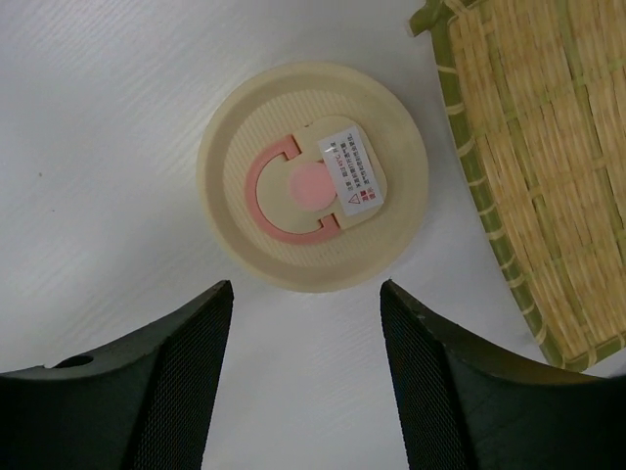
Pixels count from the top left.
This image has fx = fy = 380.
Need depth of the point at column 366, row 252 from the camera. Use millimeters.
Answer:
I'd estimate 202 mm.
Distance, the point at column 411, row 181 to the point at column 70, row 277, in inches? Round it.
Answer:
~8 in
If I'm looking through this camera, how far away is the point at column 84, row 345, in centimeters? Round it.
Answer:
That's 25 cm.
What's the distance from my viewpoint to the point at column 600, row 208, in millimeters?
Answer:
197 mm, roughly.
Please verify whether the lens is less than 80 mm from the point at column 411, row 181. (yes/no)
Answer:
No
